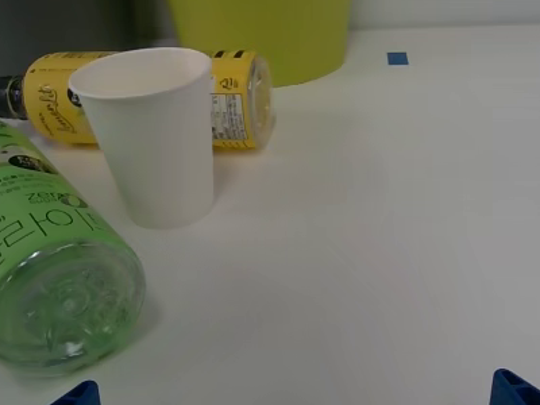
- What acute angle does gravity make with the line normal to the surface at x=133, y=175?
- approx. 82 deg
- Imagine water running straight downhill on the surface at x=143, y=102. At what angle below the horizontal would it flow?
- approx. 83 deg
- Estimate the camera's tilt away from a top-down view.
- approx. 58 deg
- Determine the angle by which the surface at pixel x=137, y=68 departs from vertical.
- approx. 33 deg
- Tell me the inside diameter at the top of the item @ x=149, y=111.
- approx. 64 mm
